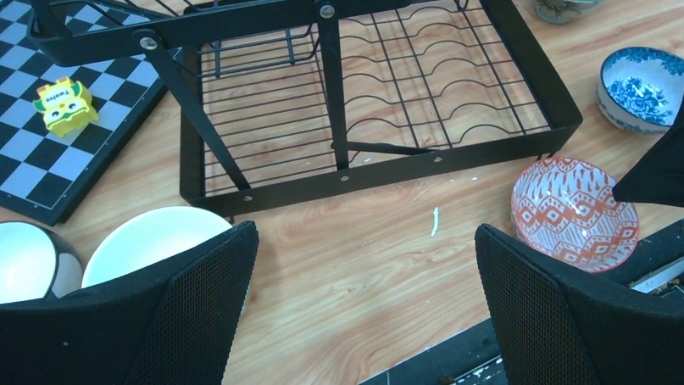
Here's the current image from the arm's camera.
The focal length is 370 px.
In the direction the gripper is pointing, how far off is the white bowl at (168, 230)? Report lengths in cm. 8.9 centimeters.
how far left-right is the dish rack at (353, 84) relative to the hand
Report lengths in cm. 2.3 centimeters to the left.
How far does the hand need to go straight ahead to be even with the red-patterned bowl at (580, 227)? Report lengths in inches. 5.2 inches.
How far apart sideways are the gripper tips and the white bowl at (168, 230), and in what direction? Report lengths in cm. 17.4 centimeters to the left.
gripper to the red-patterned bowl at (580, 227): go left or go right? Right.
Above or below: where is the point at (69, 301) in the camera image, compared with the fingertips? Below.
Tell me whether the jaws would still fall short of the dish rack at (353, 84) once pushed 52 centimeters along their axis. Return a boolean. False
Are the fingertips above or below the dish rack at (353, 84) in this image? Below.
